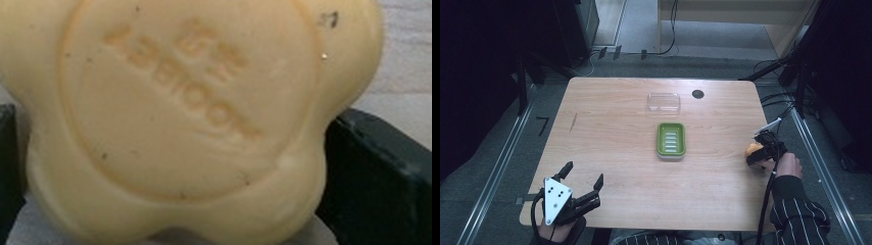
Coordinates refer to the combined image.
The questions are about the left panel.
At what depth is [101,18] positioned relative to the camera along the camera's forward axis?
60 mm

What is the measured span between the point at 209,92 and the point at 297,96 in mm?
12

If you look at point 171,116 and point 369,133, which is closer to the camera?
point 171,116

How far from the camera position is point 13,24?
0.060 metres

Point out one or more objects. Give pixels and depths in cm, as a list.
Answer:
- orange flower-shaped soap (184, 58): 6.2 cm

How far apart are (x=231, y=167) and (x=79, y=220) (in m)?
0.023

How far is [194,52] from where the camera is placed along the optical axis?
62 millimetres

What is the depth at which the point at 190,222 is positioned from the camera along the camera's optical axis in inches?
2.69

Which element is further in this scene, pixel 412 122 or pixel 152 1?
pixel 412 122

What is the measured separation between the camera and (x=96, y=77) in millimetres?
62

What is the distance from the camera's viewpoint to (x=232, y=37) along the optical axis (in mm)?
63

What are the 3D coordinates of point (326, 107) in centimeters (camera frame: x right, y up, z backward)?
(1.5, 0.2, -7.0)

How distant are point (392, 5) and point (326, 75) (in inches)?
2.09

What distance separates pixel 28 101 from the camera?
64 mm

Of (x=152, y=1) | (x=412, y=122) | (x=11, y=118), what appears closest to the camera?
(x=152, y=1)

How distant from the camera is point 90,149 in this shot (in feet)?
0.207

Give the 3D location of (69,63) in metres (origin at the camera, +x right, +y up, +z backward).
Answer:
(-0.020, 0.008, -0.061)
